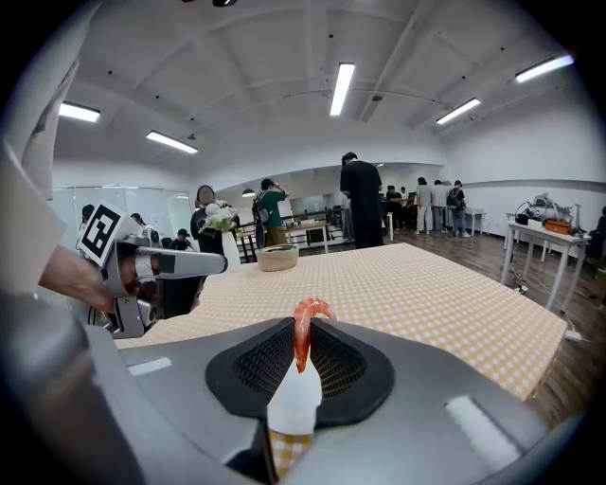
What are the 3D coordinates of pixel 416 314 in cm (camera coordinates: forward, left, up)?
(24.4, -24.5, -15.0)

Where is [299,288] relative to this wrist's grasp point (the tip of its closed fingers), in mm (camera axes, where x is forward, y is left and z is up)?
(354, 4, -92)

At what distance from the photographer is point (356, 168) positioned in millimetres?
1542

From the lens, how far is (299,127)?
320.1cm

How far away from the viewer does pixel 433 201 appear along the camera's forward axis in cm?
328.6

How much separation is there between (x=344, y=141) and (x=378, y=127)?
1176 millimetres

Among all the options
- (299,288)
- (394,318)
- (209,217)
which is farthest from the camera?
(209,217)

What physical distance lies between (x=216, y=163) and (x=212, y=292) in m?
4.466

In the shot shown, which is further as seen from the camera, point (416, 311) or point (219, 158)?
point (219, 158)

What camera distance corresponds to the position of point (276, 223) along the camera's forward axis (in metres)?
2.436

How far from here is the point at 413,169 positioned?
402.3cm

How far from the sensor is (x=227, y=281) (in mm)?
594

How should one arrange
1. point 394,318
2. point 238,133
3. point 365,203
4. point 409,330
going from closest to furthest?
point 409,330
point 394,318
point 365,203
point 238,133

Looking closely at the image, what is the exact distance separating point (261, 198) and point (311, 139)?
93.98 inches

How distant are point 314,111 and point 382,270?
442.5cm

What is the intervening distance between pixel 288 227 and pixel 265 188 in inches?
33.82

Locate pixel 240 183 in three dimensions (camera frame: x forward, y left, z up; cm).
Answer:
(357.0, 172.9, 168.3)

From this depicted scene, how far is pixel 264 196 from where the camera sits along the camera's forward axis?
2299mm

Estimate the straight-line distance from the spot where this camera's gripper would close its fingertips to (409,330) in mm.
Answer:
258

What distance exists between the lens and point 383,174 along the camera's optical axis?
15.680 ft

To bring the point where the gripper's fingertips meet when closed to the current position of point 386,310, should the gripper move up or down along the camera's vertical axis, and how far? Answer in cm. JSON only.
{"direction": "down", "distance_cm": 9.7}

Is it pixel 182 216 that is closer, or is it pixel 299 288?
pixel 299 288

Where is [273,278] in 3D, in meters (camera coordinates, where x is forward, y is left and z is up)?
(0.575, 0.123, -0.138)

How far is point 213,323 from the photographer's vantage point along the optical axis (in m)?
0.315

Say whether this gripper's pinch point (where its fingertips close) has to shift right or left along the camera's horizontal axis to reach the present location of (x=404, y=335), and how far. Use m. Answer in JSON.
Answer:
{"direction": "right", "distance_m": 0.193}

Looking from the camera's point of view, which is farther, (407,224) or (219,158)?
(407,224)

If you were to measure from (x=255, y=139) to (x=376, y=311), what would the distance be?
4515 mm
